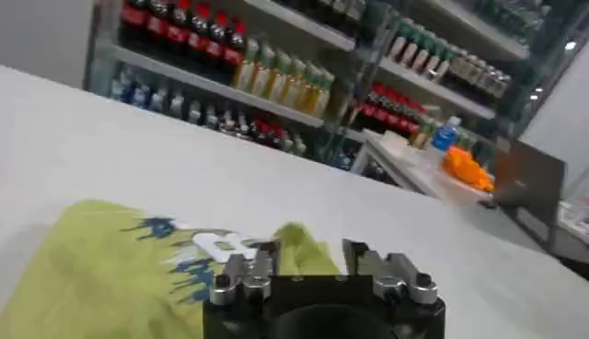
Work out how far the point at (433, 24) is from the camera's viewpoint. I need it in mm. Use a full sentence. The range from the camera to the point at (433, 24) is 1558 millimeters.
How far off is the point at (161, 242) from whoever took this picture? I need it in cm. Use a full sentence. The z-distance from the camera to the point at (161, 242) is 23.3 centimeters.
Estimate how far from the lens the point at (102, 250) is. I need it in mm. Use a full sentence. In camera coordinates, the point at (102, 250) has a depth of 213 millimeters.
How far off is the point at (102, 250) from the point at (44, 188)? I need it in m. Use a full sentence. The direct distance between the point at (44, 188) and the point at (102, 250) works out to 0.124 meters.
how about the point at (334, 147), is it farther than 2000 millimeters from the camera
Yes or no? no
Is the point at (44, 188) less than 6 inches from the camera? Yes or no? no
